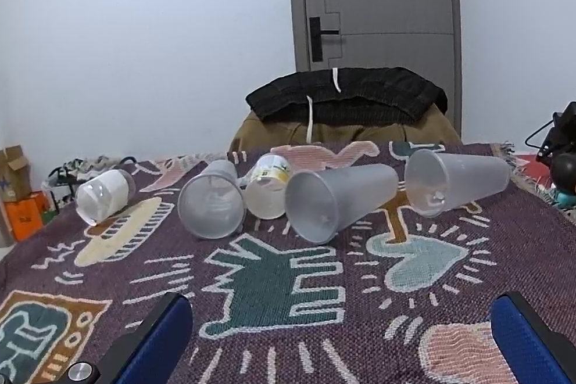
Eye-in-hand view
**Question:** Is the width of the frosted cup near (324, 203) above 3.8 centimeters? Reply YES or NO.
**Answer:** YES

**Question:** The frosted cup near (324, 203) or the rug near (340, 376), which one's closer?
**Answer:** The rug

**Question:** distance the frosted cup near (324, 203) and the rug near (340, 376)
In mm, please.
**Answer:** About 198 millimeters

